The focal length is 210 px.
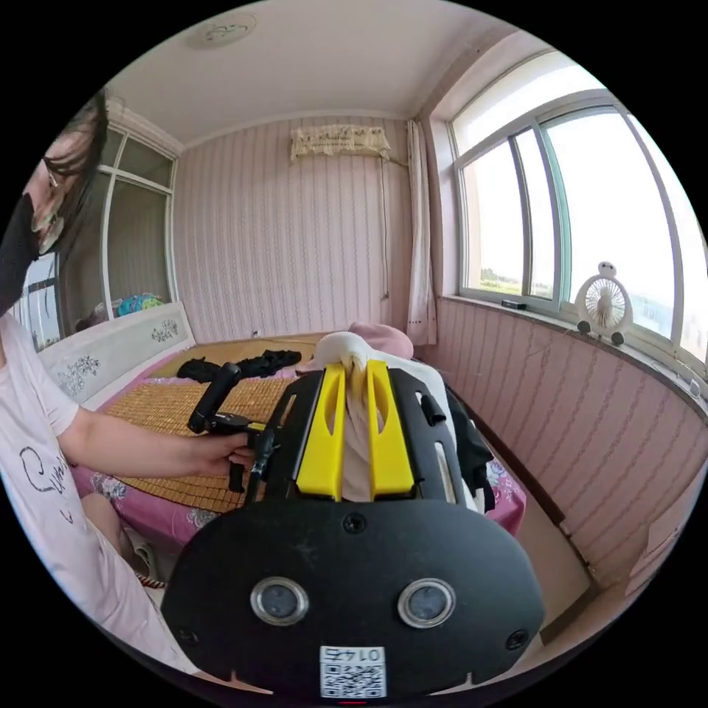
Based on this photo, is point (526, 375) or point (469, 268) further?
point (469, 268)

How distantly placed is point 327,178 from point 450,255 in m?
1.57

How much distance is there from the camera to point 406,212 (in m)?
1.92

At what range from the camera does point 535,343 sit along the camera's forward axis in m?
1.06

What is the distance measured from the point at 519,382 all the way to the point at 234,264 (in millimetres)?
2865

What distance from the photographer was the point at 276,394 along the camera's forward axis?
3.443 ft

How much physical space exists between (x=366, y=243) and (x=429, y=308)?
39.65 inches

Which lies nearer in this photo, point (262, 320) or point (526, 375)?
point (526, 375)

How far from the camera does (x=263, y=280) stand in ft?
6.61

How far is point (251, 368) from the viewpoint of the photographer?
130.2 cm

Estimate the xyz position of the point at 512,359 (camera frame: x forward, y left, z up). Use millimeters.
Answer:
(1274, -1173, 7)

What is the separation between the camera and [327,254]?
6.596ft

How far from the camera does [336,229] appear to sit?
1917mm

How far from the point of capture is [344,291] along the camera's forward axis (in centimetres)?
218.6

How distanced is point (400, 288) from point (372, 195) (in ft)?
3.64

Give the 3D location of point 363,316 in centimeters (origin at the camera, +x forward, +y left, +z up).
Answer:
(231.1, -9.7, 50.6)

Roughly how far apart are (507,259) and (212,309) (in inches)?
121.78

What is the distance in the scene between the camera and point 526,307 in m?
1.23

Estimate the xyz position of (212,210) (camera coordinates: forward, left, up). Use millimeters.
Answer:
(1584, 1572, 1649)

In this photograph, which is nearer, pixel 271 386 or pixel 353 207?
pixel 271 386

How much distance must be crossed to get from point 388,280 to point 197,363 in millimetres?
2060
